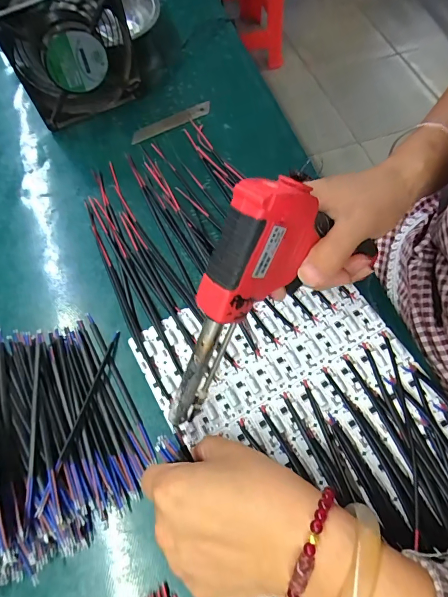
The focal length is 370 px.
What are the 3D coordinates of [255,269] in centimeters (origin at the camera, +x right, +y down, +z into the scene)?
(1.8, -1.7, 21.3)

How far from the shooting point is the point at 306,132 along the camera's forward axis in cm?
126.6

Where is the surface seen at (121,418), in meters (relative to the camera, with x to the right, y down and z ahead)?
(-0.083, 0.097, 0.299)

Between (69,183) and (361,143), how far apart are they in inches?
50.51

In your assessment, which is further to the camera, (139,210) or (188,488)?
(139,210)

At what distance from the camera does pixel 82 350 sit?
0.318 m

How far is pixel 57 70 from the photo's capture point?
370mm

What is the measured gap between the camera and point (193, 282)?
344 mm

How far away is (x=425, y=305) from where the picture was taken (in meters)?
0.387

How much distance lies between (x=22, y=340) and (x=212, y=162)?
0.823 feet

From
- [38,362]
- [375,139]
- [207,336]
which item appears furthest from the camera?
[375,139]

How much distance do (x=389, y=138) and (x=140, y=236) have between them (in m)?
1.407

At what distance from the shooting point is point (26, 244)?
1.181 ft

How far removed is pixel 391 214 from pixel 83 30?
333mm

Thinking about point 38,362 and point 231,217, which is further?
point 38,362

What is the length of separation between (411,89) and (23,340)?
5.565ft

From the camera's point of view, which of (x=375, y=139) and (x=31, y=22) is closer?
(x=31, y=22)

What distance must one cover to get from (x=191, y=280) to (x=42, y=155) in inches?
9.13

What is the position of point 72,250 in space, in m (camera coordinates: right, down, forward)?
(-0.146, -0.046, 0.358)

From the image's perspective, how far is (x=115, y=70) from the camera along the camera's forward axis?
39.9cm

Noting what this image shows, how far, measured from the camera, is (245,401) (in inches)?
11.81

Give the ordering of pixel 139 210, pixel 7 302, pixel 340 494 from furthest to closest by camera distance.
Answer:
pixel 139 210
pixel 7 302
pixel 340 494

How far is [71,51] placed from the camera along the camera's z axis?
1.186ft
